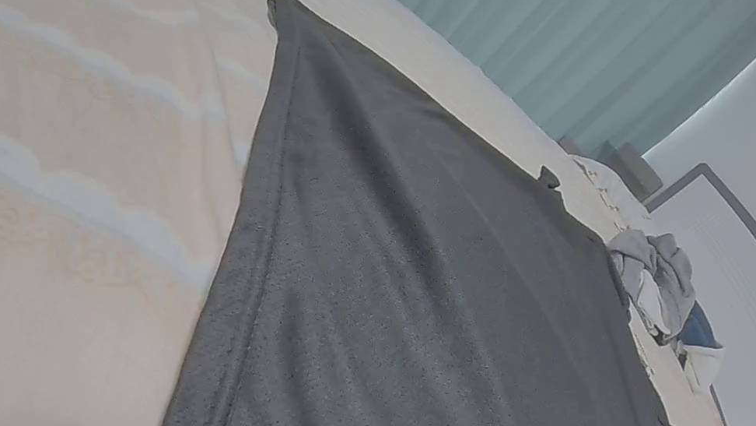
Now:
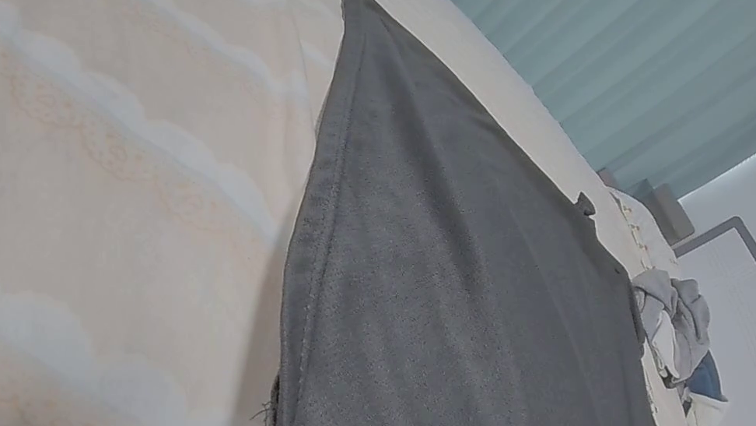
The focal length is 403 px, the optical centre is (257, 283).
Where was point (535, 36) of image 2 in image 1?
[477, 16]
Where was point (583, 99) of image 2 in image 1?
[533, 71]
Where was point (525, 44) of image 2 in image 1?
[468, 26]
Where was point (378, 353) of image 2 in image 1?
[327, 386]
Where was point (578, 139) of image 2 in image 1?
[533, 111]
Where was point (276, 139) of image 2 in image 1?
[191, 168]
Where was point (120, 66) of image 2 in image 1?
[10, 119]
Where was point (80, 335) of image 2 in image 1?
out of view
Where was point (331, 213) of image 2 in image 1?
[259, 240]
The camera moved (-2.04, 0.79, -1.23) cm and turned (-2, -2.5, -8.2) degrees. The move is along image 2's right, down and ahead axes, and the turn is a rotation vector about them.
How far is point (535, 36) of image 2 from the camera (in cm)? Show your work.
Same point in image 1: (477, 16)
Lens distortion: too large to triangulate
Estimated depth ≈ 123.2 cm
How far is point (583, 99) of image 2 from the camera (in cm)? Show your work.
Same point in image 1: (533, 71)
Lens distortion: too large to triangulate
Estimated depth ≈ 130.5 cm
